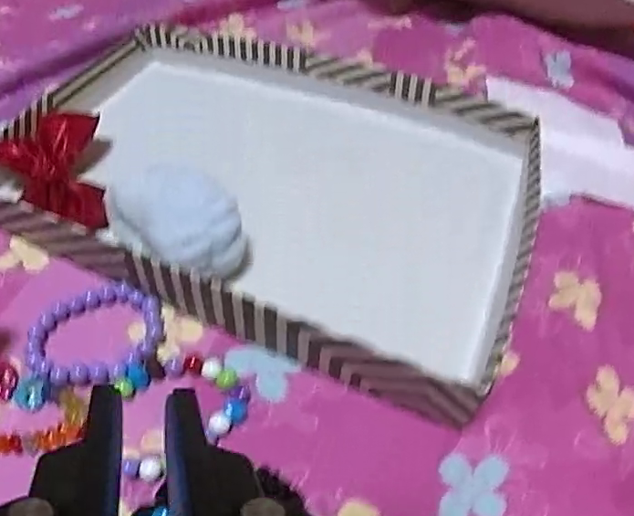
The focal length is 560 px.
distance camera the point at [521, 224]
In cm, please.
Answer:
Approximately 32 centimeters.
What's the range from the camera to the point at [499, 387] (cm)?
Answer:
Approximately 26 centimeters.
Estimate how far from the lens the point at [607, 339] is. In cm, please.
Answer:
Approximately 29 centimeters.
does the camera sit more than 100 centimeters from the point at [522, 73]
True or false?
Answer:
False.
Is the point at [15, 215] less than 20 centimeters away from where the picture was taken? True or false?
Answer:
False.
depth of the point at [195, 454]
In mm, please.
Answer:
Approximately 95 millimeters.
